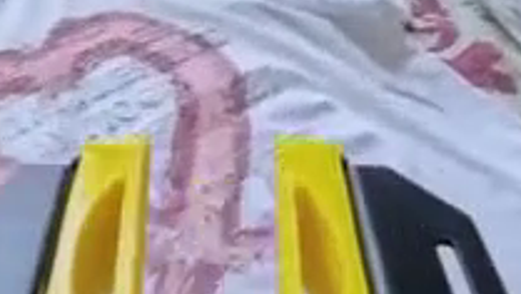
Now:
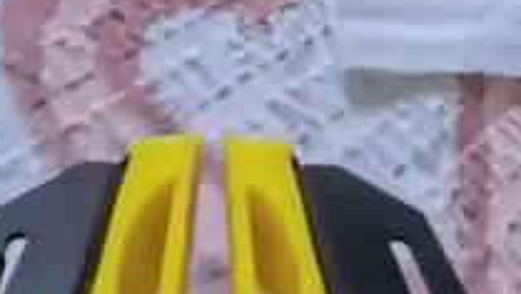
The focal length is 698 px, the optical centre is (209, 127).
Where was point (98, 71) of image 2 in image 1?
out of view
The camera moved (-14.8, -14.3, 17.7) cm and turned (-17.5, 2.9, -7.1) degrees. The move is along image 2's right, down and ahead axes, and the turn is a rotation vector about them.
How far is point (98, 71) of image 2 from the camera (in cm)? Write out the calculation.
Same point in image 1: out of view, so can't triangulate
Estimated depth ≈ 26.3 cm
